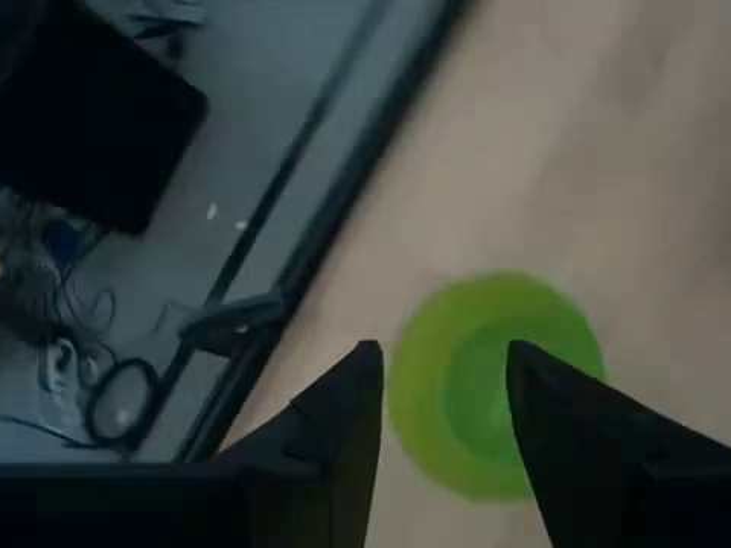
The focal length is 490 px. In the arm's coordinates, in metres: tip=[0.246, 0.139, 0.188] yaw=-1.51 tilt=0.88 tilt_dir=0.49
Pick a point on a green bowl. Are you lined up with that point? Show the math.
Green bowl: at (494, 382)
Where the gripper would land if lowered straight down: (588, 444)
Gap right in the picture ≈ -0.045 m
Gap up in the picture ≈ 0.035 m
Picture right, in the arm's axes = (cos(yaw), sin(yaw)) = (cos(-1.51), sin(-1.51)) = (0.061, -0.998)
Picture up, in the arm's axes = (-sin(yaw), cos(yaw)) = (0.998, 0.061)
Move = gap right × picture right + gap up × picture up = -0.045 × (0.061, -0.998) + 0.035 × (0.998, 0.061) = (0.032, 0.047) m
Goal = tip + move = (0.246, 0.139) + (0.032, 0.047) = (0.278, 0.186) m
Length of the move = √(0.032² + 0.047²) = 0.057 m
Lined up (within 0.02 m)? 0.057 ≥ 0.02, so no
